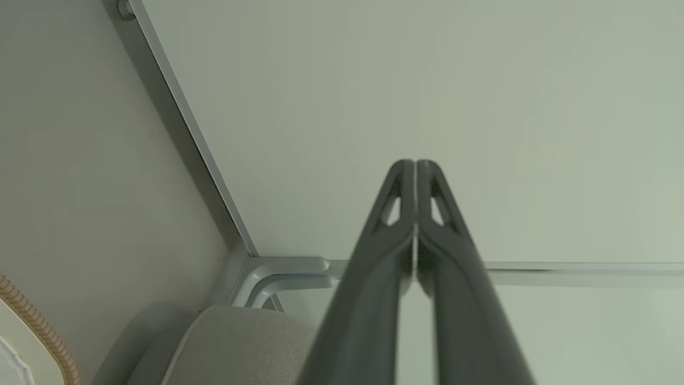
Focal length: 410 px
**Question:** Find the distance between the point at [40, 25] and the camera.
Options: 257 mm | 549 mm
**Answer:** 549 mm

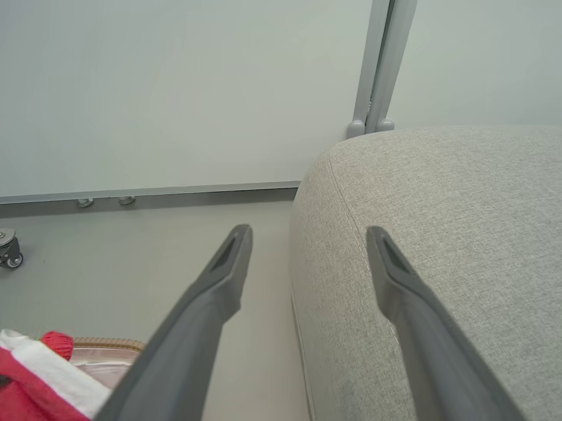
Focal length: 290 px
**Question:** Find the distance between the point at [382, 61] and the camera.
Options: 558 mm | 873 mm
**Answer:** 558 mm

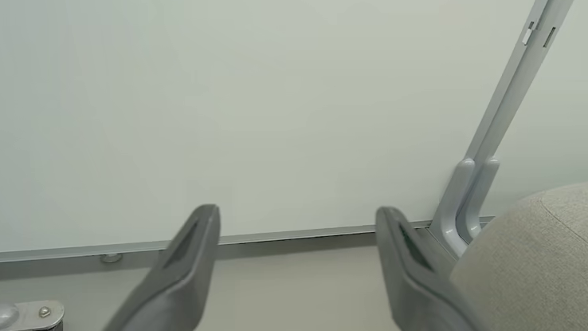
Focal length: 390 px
**Question:** Find the distance between the point at [563, 315] and the camera.
Options: 827 mm | 415 mm
**Answer:** 415 mm

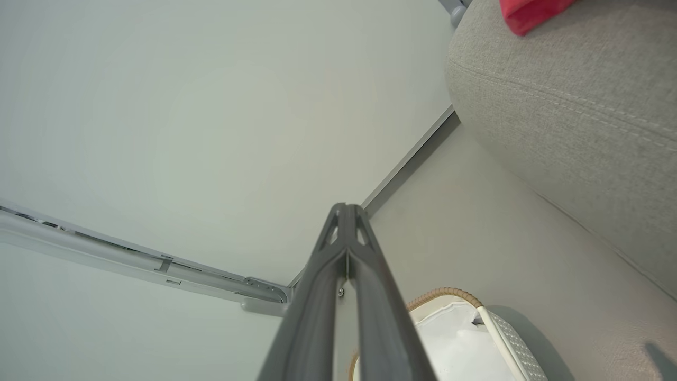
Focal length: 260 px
**Question:** Find the distance between the point at [588, 195] and the camera.
Options: 124 mm | 207 mm | 346 mm
**Answer:** 207 mm

